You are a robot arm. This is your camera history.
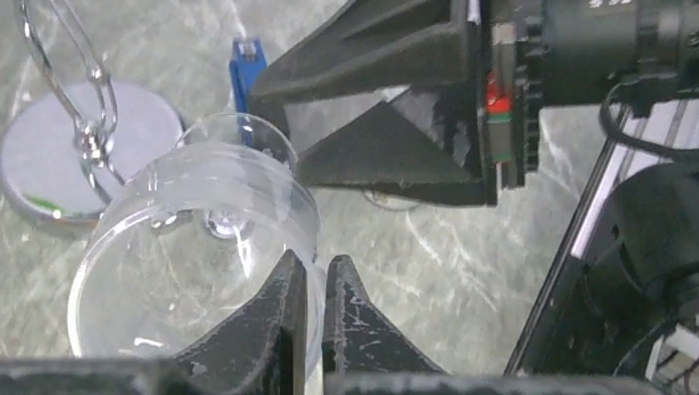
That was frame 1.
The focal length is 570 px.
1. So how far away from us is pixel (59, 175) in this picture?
426 mm.
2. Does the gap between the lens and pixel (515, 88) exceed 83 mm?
Yep.
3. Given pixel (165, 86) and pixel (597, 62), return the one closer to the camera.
Pixel (597, 62).
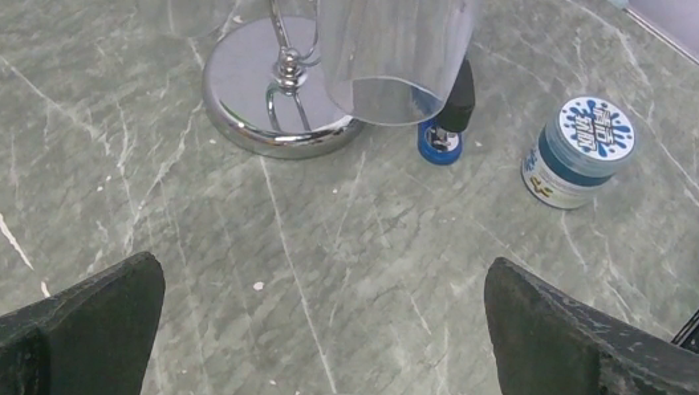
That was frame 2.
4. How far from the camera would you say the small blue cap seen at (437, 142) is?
472 mm.
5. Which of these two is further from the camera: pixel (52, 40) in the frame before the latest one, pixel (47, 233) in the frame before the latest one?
Pixel (52, 40) in the frame before the latest one.
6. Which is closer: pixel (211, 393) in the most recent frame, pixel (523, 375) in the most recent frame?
Pixel (523, 375) in the most recent frame.
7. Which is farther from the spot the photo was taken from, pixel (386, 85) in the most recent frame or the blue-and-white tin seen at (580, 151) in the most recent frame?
The blue-and-white tin seen at (580, 151) in the most recent frame.
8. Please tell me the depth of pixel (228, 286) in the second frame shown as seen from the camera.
406 mm.
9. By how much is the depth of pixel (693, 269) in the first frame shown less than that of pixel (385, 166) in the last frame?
149 mm.
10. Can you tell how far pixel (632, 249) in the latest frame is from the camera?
458 mm.
